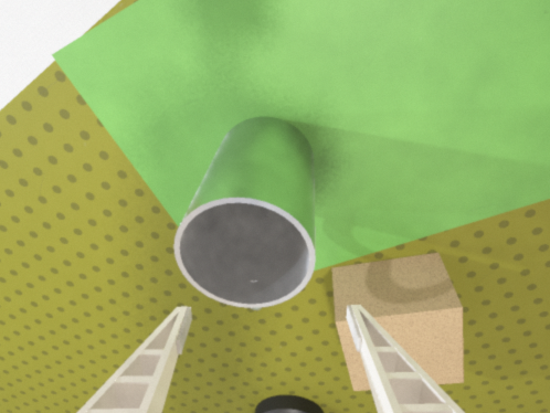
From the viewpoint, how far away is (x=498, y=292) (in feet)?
1.151

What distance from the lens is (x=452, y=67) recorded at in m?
0.250

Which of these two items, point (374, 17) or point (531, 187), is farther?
point (531, 187)

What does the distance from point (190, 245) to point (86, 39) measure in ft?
0.533

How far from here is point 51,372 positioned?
48.2 centimetres

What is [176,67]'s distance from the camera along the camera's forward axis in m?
0.265

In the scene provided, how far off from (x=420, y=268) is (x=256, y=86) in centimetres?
20.0

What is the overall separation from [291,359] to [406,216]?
0.720 feet

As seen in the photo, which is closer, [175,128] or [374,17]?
[374,17]

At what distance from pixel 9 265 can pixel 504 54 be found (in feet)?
1.527

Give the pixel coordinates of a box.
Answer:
[405,313]

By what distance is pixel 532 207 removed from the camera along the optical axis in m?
0.301

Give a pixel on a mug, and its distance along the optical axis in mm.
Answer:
[247, 234], 275 mm

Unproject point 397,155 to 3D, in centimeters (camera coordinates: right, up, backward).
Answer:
(9.2, 3.9, -28.6)

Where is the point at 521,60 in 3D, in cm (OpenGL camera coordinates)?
(15.9, 9.4, -24.4)

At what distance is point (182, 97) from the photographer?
0.904 feet

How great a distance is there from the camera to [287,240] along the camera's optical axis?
0.260m

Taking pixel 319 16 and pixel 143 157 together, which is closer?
pixel 319 16

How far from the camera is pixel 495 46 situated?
241 mm
